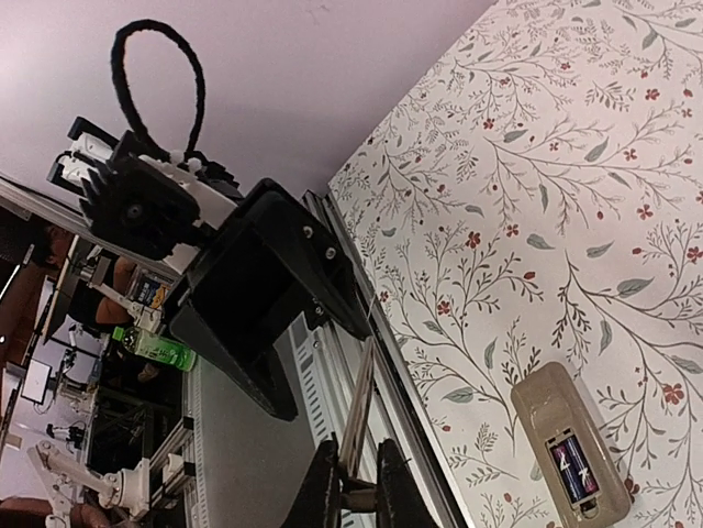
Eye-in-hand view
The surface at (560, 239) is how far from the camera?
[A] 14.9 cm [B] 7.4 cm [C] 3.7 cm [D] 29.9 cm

[D]

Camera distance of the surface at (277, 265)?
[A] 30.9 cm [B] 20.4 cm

[B]

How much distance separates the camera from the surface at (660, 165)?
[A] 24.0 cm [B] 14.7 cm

[A]

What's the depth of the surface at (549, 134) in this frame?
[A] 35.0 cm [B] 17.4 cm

[A]

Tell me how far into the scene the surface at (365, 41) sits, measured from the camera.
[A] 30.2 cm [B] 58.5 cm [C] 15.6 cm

[B]

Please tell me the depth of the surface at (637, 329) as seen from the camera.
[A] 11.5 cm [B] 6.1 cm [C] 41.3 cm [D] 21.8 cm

[D]

